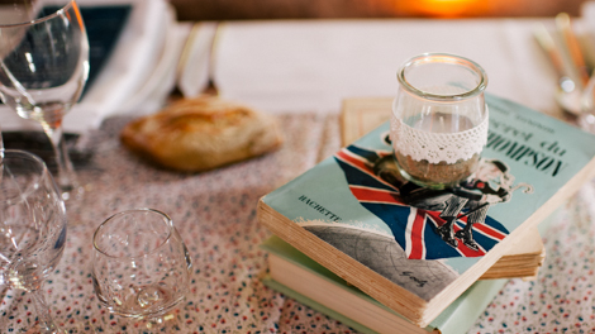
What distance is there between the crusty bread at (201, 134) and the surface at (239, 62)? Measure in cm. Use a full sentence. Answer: The distance separating the crusty bread at (201, 134) and the surface at (239, 62) is roughly 15.8 centimeters.
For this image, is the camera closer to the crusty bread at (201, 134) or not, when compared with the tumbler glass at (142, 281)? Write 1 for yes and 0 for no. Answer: 0
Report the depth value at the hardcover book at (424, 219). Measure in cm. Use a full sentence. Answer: From the viewpoint of this photo, the hardcover book at (424, 219) is 46.8 centimeters away.
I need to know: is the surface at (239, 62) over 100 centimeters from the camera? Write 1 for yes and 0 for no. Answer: 0
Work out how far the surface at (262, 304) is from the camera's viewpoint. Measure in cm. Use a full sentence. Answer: From the viewpoint of this photo, the surface at (262, 304) is 50.6 centimeters away.
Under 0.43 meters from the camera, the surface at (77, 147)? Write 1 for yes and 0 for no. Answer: 0
